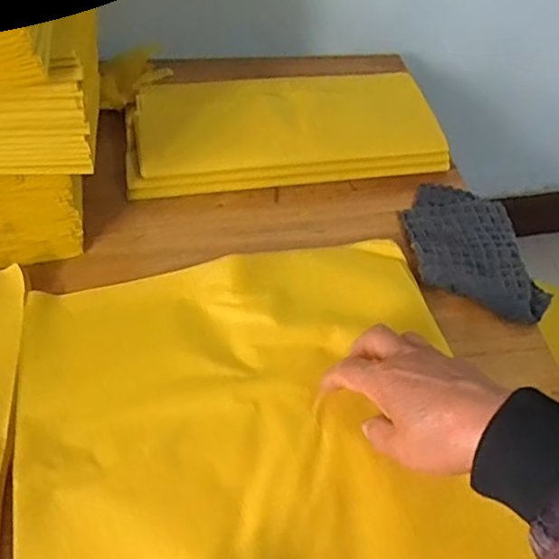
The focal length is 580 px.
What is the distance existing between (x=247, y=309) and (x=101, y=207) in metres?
0.183

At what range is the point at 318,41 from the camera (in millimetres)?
1010

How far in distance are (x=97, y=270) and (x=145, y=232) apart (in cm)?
5.7

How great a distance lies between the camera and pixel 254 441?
1.331 ft

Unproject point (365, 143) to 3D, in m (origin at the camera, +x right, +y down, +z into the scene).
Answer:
(0.085, -0.133, 0.572)

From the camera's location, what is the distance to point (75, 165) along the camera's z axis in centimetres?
45.1

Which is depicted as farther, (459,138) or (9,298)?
(459,138)

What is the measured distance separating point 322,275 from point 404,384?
0.516ft

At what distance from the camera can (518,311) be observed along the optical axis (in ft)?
1.560

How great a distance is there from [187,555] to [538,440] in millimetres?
217

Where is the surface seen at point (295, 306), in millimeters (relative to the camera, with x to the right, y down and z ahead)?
(13, 22, 471)

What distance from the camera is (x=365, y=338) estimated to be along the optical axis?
1.361ft

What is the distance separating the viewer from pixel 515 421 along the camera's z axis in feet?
1.002

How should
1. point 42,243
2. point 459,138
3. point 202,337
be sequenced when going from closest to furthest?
point 202,337
point 42,243
point 459,138

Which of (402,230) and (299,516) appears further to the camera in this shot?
(402,230)

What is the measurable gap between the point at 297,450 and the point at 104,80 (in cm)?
44.4

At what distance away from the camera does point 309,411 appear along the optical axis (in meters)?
0.423

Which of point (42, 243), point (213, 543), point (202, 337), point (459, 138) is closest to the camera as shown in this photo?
point (213, 543)

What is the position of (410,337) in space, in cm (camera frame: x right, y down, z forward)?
(9.3, 4.2, 41.6)

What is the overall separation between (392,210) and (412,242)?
0.052 m

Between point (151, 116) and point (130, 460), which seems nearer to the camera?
point (130, 460)

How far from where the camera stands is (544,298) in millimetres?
490

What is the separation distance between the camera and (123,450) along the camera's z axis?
0.394 meters
